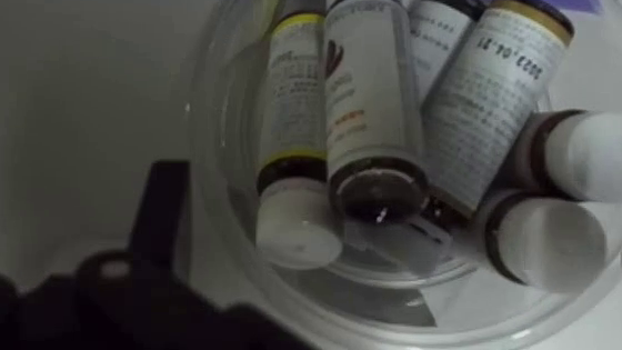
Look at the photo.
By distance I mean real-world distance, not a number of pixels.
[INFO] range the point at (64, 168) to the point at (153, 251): 16.1 cm
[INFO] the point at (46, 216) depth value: 27.3 cm
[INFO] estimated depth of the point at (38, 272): 27.3 cm
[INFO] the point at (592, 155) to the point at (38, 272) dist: 17.9 cm
